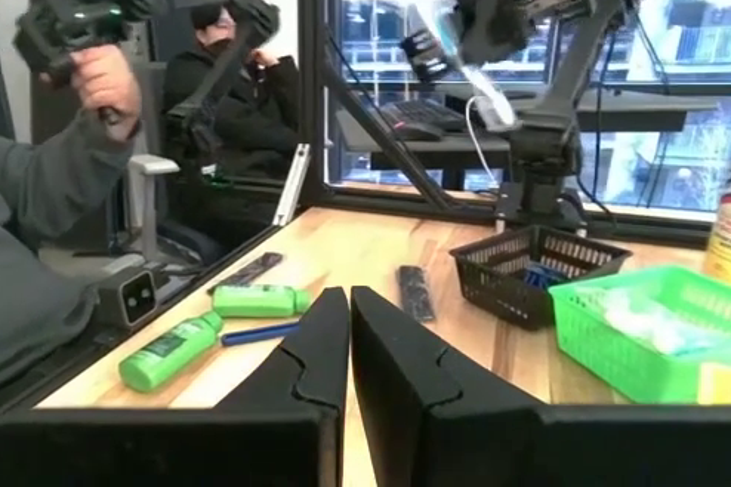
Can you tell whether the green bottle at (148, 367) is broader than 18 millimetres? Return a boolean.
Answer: true
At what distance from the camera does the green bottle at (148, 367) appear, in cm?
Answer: approximately 36.7 centimetres
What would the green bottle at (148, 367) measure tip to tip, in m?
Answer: approximately 0.096 metres
